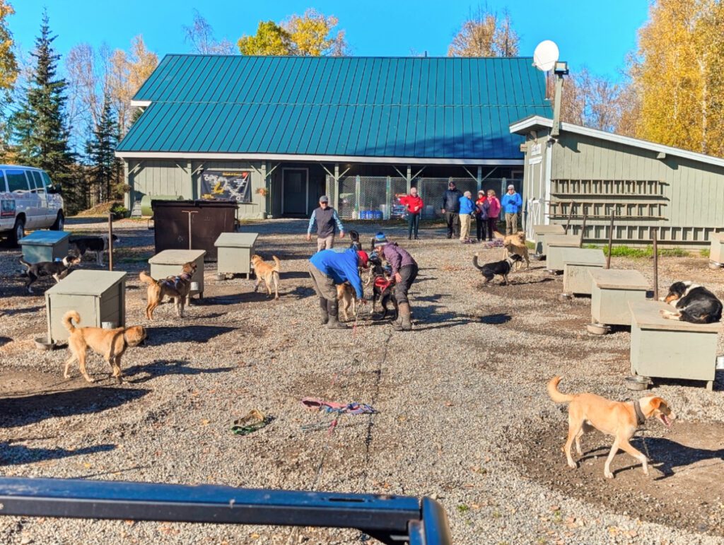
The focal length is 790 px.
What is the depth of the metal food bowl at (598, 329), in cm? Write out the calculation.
Opposite edges: (586, 327), (609, 329)
True size ≈ 35.5 cm
Size in the image = √((609 - 586)² + (329 - 327)²) = 23 px
Depth = focal length · true size / size in the image = 790 · 35.5 / 23 = 1219.3 cm
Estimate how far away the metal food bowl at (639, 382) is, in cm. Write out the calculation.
Opposite edges: (625, 383), (651, 383)
True size ≈ 29.6 cm
Size in the image = 651 - 625 = 26 px
Depth = focal length · true size / size in the image = 790 · 29.6 / 26 = 899.4 cm
